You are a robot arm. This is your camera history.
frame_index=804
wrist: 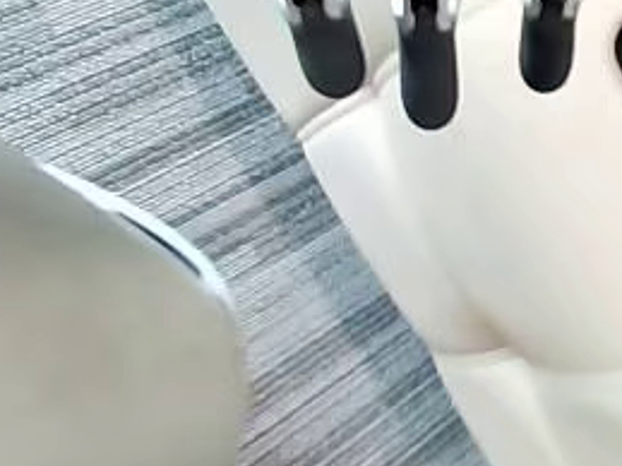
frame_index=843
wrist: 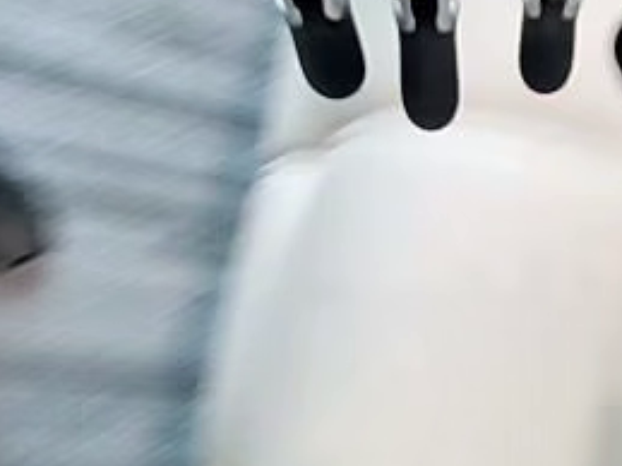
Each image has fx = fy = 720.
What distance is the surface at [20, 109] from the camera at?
57.7 cm
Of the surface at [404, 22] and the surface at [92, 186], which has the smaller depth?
The surface at [404, 22]
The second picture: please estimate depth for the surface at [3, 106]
57.4 cm
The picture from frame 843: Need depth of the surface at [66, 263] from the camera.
57.5 cm
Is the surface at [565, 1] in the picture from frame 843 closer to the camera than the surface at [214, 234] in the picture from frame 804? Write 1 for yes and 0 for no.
1
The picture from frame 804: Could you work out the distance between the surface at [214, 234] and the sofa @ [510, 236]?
31.2 cm
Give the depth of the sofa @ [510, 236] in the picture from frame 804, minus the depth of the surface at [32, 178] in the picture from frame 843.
-21.3 cm
